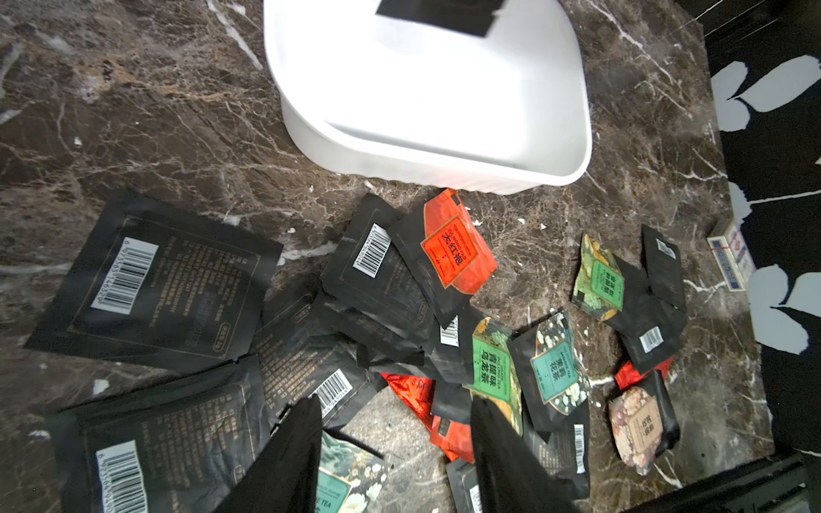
<question>Along the line the hand is pointing, how far ahead of the fingertips does the barcode at (115, 298) lie in mm? Tell me briefly.</question>
<answer>Around 57 millimeters forward.</answer>
<question>Please give the horizontal and the vertical move that line up the jaws with the barcode at (115, 298). I need it in mm. Tell me briefly.</question>
<answer>145 millimeters to the left and 2 millimeters up, roughly.</answer>
